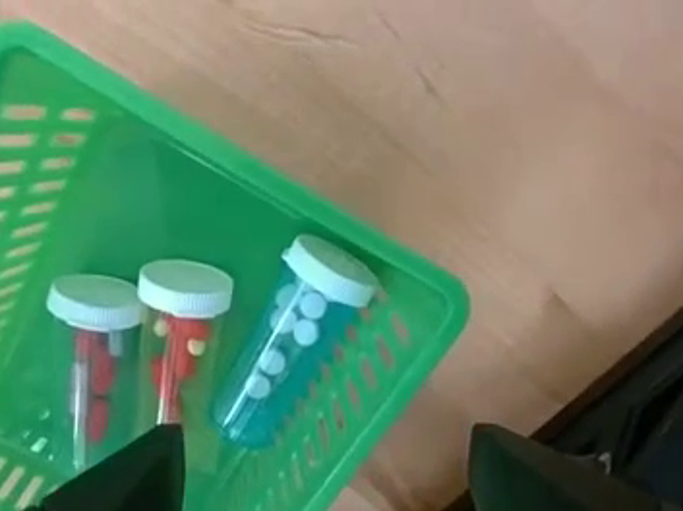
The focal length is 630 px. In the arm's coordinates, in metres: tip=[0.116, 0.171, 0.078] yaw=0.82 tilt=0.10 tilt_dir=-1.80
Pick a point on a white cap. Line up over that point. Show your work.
White cap: at (324, 264)
Going straight down, the gripper lands at: (338, 300)
Offset right in the image ≈ -0.004 m
Offset up in the image ≈ 0.014 m
Image right, in the arm's axes = (cos(yaw), sin(yaw)) = (cos(0.82), sin(0.82)) = (0.682, 0.731)
Image up, in the arm's axes = (-sin(yaw), cos(yaw)) = (-0.731, 0.682)
Move = offset right × image right + offset up × image up = -0.004 × (0.682, 0.731) + 0.014 × (-0.731, 0.682) = (-0.013, 0.007) m
New position = tip + move = (0.116, 0.171) + (-0.013, 0.007) = (0.103, 0.178) m
Distance to move = √((-0.013)² + 0.007²) = 0.015 m
Already lined up (within 0.02 m)? 0.015 < 0.02, so yes
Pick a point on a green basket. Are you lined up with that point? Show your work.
Green basket: at (88, 184)
Going straight down, the gripper lands at: (338, 300)
Offset right in the image ≈ -0.074 m
Offset up in the image ≈ 0.031 m
Image right, in the arm's axes = (cos(yaw), sin(yaw)) = (cos(0.82), sin(0.82)) = (0.682, 0.731)
Image up, in the arm's axes = (-sin(yaw), cos(yaw)) = (-0.731, 0.682)
Move = offset right × image right + offset up × image up = -0.074 × (0.682, 0.731) + 0.031 × (-0.731, 0.682) = (-0.073, -0.033) m
New position = tip + move = (0.116, 0.171) + (-0.073, -0.033) = (0.043, 0.138) m
Distance to move = √((-0.073)² + (-0.033)²) = 0.080 m
Lined up (within 0.02 m)? 0.080 ≥ 0.02, so no
